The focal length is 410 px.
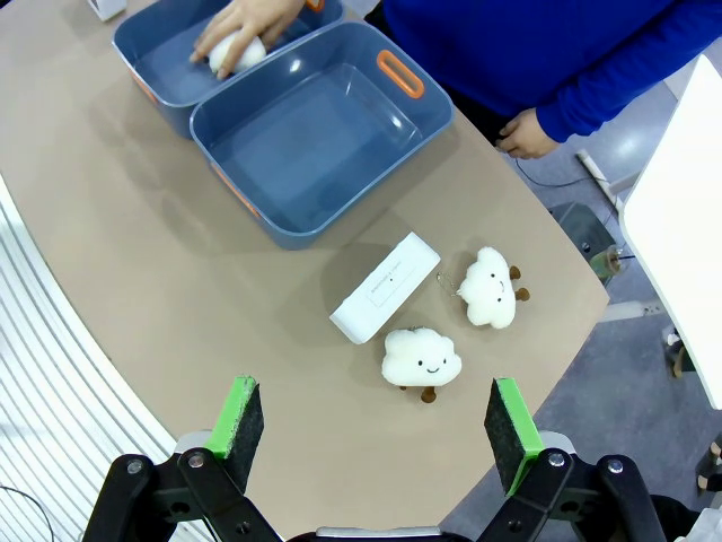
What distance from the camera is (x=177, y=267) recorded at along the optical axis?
0.457m

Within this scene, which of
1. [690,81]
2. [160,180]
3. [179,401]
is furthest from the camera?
[690,81]

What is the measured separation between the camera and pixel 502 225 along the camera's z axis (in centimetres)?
56.7

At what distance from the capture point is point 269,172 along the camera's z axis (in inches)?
19.33

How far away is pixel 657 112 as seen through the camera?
2066mm

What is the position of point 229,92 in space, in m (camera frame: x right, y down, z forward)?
(-0.152, -0.214, 0.419)

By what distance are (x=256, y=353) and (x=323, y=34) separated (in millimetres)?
404

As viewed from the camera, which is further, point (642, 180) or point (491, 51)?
point (642, 180)

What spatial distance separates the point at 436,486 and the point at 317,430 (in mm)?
175

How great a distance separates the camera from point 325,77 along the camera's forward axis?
532 mm

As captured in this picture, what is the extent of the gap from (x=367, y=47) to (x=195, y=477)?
554 millimetres

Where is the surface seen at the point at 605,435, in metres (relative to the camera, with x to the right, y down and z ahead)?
(1.114, 0.713, 1.551)

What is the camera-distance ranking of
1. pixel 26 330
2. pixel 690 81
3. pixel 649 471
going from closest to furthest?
pixel 26 330 < pixel 690 81 < pixel 649 471

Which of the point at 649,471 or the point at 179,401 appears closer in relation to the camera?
the point at 179,401

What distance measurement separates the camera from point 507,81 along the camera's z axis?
1.921 ft

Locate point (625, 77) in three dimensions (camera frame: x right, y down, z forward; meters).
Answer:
(0.374, -0.287, 0.445)

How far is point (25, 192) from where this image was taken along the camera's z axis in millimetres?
419

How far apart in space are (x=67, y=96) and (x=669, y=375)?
8.394ft

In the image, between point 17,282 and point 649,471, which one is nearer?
point 17,282

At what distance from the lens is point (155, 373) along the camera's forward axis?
430 mm

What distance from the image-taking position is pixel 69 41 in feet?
1.520

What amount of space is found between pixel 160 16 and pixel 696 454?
2.976 meters

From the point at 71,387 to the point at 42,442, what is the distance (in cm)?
12.2
